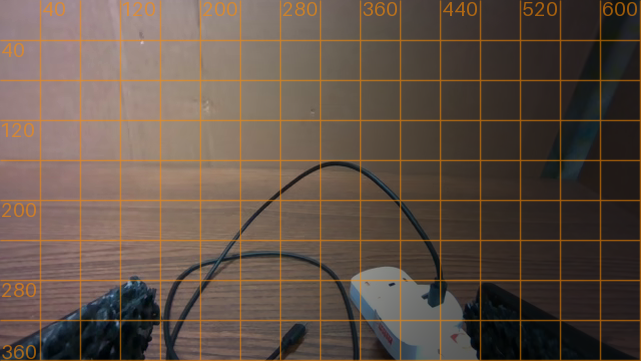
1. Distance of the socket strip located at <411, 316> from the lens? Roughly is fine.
Approximately 25 centimeters.
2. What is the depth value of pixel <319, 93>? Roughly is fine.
Close to 58 centimeters.
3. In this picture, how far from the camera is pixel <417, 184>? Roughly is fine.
Around 60 centimeters.
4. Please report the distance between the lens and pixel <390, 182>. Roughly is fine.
Around 60 centimeters.
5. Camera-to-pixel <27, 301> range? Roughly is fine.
Its depth is about 32 centimeters.
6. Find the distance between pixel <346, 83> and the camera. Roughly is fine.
Pixel <346, 83> sits about 57 centimeters away.
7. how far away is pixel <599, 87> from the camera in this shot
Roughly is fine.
Maybe 58 centimeters.
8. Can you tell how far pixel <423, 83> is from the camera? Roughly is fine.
Around 57 centimeters.
